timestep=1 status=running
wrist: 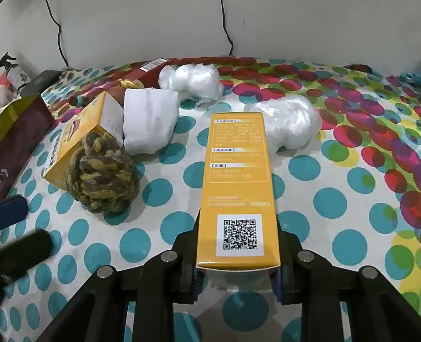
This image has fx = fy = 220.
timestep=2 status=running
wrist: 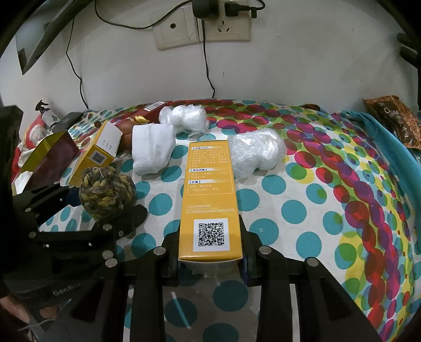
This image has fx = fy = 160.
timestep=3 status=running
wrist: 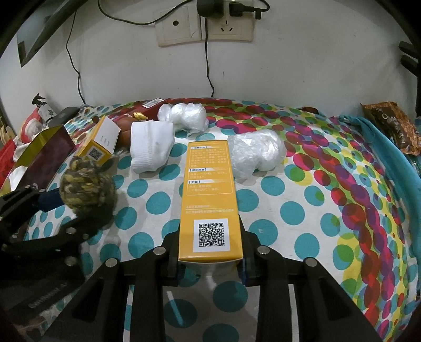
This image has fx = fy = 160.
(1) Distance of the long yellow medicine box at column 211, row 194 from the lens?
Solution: 9.0 cm
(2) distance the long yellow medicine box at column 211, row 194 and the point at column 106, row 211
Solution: 10.4 cm
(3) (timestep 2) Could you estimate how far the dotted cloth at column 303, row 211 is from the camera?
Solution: 12.7 cm
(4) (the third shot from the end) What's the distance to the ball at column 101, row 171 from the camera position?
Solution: 12.2 cm
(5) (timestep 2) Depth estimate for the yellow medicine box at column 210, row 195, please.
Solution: 9.0 cm
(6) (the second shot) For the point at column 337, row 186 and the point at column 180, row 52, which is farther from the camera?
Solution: The point at column 180, row 52
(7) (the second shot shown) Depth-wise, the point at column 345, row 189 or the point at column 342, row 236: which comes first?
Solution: The point at column 342, row 236
